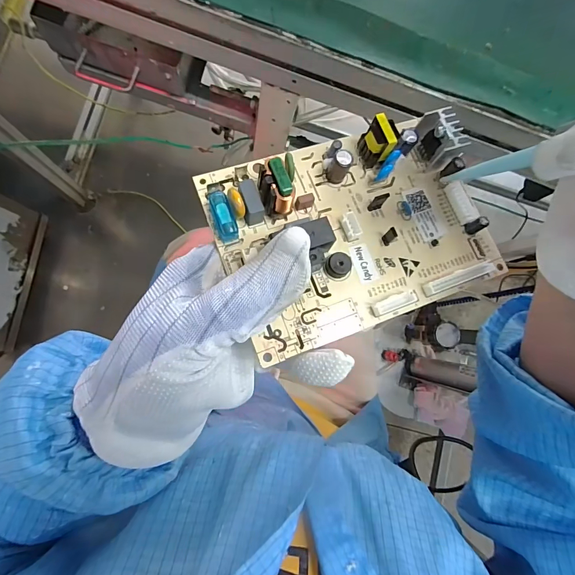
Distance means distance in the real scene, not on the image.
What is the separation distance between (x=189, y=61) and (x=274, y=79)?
0.138 metres

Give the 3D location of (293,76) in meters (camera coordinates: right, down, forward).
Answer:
(0.006, -0.198, 0.332)

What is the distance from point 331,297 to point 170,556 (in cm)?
14.9

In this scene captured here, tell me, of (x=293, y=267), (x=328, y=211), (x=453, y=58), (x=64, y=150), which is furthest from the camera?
(x=64, y=150)

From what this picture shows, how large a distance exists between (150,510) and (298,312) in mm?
134

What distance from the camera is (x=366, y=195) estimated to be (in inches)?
7.38

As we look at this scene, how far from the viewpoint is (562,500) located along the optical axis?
19.6 cm

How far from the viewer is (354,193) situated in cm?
18.7

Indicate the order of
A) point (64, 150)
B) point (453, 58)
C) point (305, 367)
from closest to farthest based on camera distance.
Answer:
point (305, 367), point (453, 58), point (64, 150)

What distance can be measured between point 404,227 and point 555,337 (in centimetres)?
8.9

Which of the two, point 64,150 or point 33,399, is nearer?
point 33,399

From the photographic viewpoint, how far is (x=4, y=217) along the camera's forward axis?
0.772 metres

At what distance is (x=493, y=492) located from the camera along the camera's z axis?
0.786 feet

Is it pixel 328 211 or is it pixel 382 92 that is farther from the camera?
pixel 382 92

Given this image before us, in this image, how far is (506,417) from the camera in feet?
0.664

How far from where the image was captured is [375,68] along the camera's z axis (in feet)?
0.981

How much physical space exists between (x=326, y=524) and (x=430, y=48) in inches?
14.49

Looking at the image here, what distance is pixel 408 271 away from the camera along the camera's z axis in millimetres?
181

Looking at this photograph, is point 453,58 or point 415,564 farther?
point 453,58

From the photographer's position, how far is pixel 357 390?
1.615 ft

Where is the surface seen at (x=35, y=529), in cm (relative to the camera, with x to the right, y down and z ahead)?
(-12.8, 12.2, 17.9)

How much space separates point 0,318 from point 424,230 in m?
0.984

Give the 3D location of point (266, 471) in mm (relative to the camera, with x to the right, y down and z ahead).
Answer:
(-12, 107, 204)
